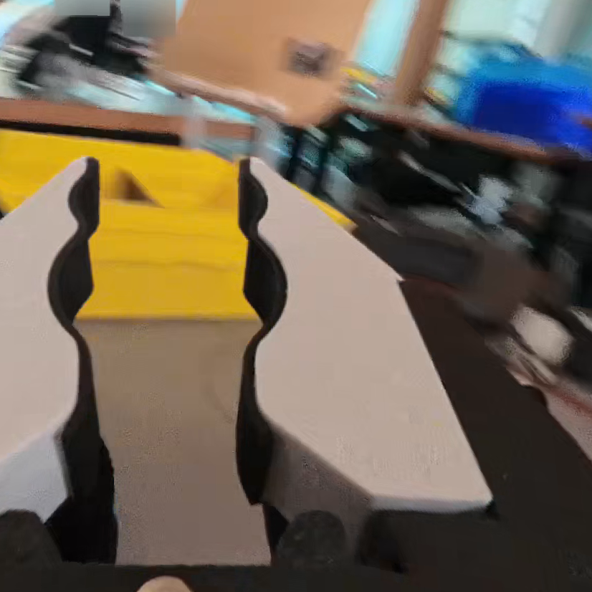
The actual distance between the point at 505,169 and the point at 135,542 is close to 185 cm.
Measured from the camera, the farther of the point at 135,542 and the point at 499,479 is the point at 135,542.
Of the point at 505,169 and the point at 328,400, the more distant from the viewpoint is the point at 505,169.
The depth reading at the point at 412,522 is 7 cm.
